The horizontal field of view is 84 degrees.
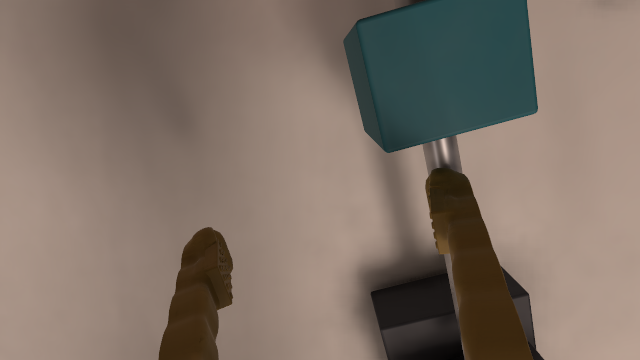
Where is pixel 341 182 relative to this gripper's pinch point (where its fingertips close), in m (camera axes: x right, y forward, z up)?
(0.013, 0.083, 0.018)

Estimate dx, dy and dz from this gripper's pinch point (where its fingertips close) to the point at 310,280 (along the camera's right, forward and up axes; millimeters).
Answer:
(-10, 104, -58)

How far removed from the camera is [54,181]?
0.251m

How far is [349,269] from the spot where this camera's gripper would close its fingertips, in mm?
114

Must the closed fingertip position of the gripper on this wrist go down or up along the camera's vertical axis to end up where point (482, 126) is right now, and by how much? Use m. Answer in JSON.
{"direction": "up", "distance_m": 0.040}

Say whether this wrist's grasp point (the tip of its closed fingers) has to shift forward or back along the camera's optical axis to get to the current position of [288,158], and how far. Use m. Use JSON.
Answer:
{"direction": "forward", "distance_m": 0.077}

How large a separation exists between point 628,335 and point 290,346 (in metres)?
0.279

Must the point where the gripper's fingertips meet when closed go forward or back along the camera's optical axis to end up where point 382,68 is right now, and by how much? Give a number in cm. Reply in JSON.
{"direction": "back", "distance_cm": 4.3}

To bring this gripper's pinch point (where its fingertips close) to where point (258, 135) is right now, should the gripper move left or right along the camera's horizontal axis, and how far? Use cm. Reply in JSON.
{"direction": "left", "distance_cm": 4.5}

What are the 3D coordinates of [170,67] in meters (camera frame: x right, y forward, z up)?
(-0.097, 0.232, 0.073)

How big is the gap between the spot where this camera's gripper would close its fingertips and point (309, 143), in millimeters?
88

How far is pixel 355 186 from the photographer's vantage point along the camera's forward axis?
256 mm

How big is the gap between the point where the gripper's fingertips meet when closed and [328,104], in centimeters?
9.8

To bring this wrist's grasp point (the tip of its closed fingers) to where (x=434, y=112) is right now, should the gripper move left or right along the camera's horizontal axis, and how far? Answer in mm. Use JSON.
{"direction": "right", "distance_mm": 40}

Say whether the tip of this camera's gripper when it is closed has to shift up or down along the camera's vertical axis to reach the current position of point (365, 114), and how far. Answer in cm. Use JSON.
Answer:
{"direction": "up", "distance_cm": 5.1}

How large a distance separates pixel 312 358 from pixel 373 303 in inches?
3.12

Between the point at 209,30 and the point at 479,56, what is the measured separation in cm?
16.9

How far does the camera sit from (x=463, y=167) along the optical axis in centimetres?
25.3

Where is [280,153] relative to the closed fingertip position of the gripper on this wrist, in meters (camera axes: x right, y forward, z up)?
(-0.030, 0.076, 0.038)

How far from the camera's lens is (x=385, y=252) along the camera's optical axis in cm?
27.1
